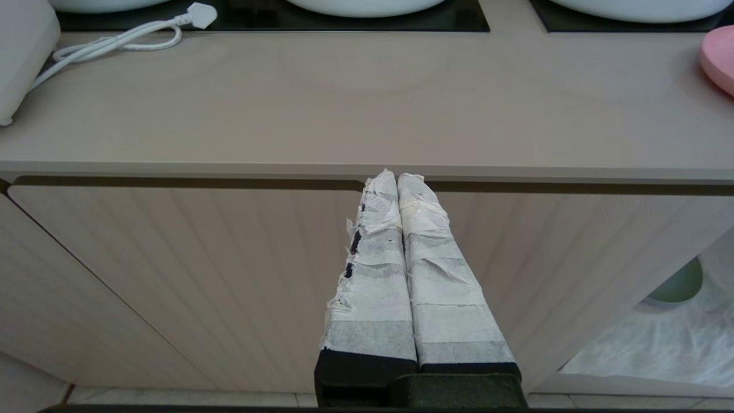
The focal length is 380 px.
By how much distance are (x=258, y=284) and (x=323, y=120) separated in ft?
0.888

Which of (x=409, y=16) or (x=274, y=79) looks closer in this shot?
(x=274, y=79)

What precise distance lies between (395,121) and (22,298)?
0.689 meters

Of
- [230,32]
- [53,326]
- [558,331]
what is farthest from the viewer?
[53,326]

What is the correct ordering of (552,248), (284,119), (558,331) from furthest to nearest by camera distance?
1. (558,331)
2. (552,248)
3. (284,119)

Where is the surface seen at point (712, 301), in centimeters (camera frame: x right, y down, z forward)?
(66.1, 18.1, 72.6)

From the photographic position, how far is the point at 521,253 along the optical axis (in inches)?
18.45

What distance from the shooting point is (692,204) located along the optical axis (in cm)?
39.2

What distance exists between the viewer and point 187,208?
423 millimetres

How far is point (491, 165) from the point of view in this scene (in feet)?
1.202

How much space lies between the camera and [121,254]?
0.503 m

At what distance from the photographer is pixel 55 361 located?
894 mm

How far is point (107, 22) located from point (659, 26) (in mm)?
792

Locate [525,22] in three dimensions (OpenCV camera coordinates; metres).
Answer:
(0.228, -0.264, 0.550)

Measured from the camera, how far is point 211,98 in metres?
0.440

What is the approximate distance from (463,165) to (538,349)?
0.512 meters

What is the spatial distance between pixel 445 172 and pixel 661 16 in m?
0.423

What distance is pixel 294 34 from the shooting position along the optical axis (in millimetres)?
532

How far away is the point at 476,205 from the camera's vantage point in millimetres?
405

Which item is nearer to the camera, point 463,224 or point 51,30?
point 463,224

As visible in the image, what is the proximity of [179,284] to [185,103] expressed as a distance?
0.273 m

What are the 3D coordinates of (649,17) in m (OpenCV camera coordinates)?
(0.387, -0.258, 0.524)

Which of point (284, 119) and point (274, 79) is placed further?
point (274, 79)
